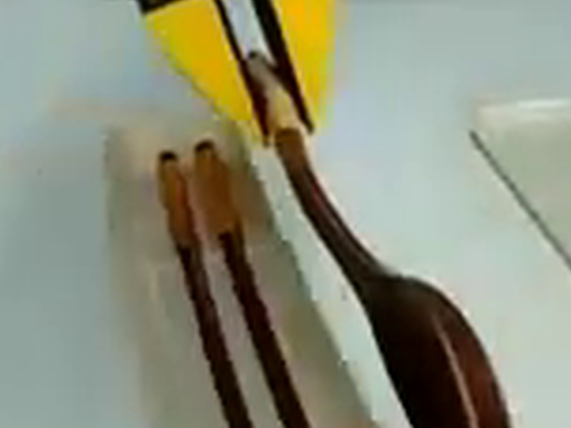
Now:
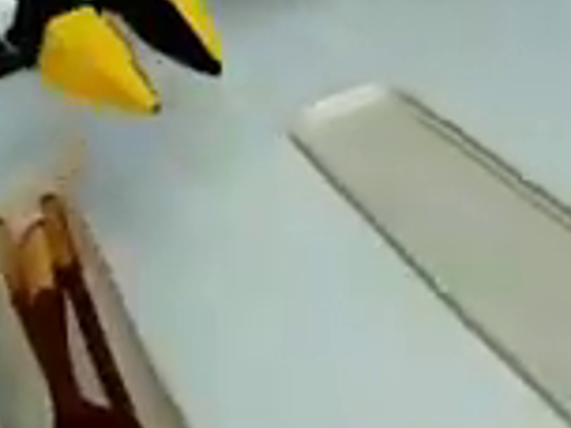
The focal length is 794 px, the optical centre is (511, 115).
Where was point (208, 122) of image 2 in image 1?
[385, 98]
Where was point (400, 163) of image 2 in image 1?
out of view
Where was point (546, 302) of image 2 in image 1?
out of view
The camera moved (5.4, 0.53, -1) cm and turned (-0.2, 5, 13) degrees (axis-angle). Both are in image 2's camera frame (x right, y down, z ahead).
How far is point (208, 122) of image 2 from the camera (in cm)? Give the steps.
Same point in image 1: (385, 98)
Lens distortion: too large to triangulate
Depth by eye ≈ 36.0 cm
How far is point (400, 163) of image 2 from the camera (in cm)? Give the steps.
Same point in image 1: out of view, so can't triangulate
Depth by eye ≈ 31.3 cm
